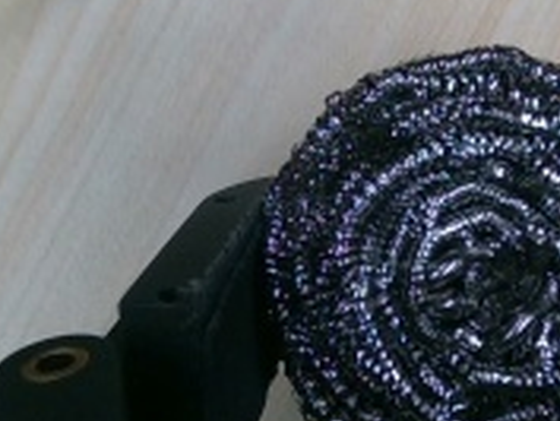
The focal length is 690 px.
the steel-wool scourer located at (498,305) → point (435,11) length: 7.7 centimetres
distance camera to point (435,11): 13.4 centimetres
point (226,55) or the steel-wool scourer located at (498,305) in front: The steel-wool scourer located at (498,305)
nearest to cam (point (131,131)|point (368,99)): Point (368,99)
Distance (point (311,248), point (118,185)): 6.9 centimetres
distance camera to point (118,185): 14.2 centimetres
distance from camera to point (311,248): 8.4 centimetres
